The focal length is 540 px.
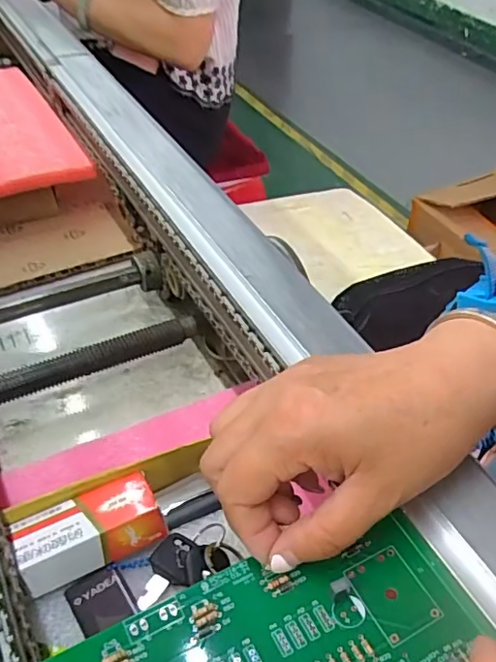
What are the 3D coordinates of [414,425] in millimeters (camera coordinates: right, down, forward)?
(61, 35, 189)

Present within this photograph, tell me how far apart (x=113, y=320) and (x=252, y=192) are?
718mm

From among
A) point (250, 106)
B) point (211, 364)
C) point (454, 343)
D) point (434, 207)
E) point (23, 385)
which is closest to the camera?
point (454, 343)

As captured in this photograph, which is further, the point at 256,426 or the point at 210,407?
the point at 210,407

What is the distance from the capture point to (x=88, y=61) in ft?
2.024

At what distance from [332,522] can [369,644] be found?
50mm

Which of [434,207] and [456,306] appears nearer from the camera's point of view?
[456,306]

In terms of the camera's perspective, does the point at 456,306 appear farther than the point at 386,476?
Yes

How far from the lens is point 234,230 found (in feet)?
1.280

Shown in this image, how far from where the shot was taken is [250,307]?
33.8 centimetres

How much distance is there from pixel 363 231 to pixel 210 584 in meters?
0.690

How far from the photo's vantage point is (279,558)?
202mm

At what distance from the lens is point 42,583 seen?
27.7cm

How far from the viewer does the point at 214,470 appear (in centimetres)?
21.6

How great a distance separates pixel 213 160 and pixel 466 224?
583 millimetres

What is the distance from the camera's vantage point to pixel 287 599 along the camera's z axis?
202mm

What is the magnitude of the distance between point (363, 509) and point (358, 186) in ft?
6.240

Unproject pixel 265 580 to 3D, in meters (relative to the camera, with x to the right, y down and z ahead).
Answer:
(0.007, 0.102, 0.208)

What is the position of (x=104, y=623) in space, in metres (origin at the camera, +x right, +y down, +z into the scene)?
(-0.075, 0.153, 0.268)

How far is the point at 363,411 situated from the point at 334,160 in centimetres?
209.0

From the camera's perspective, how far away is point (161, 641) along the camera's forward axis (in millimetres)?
193

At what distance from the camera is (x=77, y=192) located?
630 mm

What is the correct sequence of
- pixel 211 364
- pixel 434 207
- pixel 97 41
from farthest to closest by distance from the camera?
pixel 434 207 → pixel 97 41 → pixel 211 364
